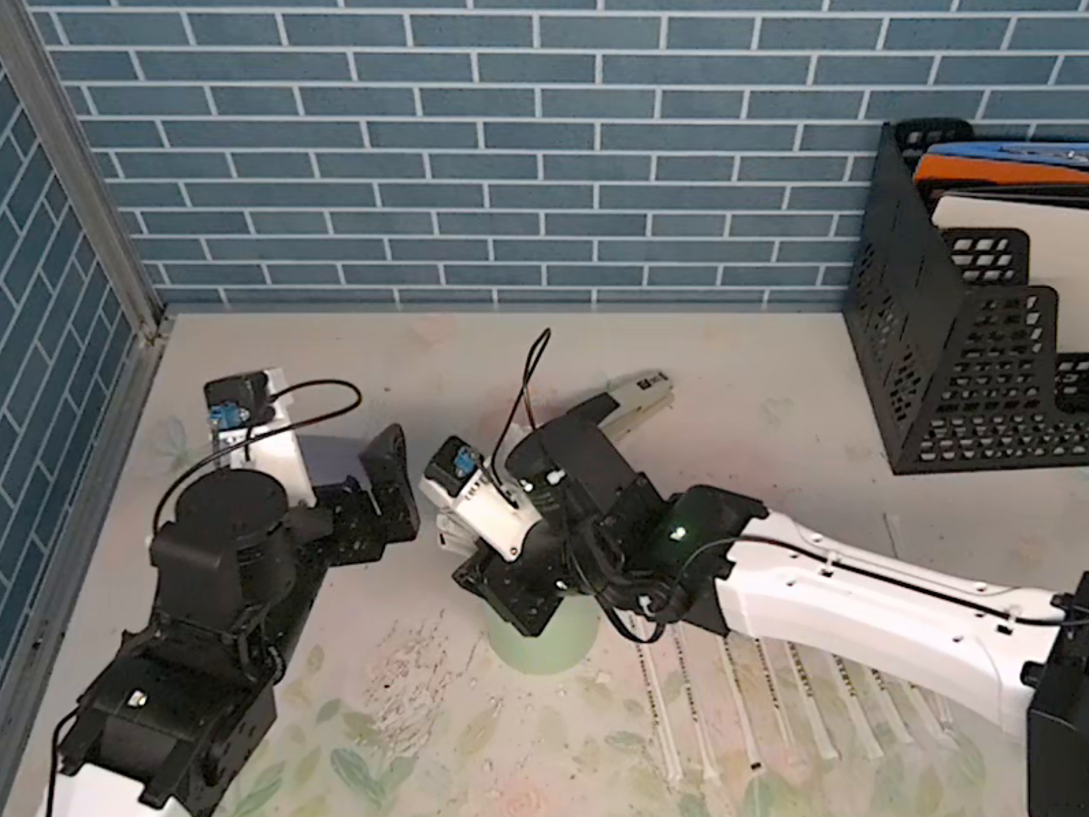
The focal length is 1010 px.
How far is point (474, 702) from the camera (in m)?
0.923
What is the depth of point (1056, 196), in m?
0.931
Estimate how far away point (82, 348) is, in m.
1.141
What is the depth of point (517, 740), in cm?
89.8
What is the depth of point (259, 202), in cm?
115.7
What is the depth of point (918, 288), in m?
0.975
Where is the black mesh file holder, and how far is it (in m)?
(959, 362), 0.941 m
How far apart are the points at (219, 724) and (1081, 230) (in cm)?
83.0
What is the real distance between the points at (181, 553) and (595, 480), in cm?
24.4
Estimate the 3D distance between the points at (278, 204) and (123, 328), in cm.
27.6
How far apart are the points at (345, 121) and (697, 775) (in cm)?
74.0
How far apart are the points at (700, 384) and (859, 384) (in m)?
0.185
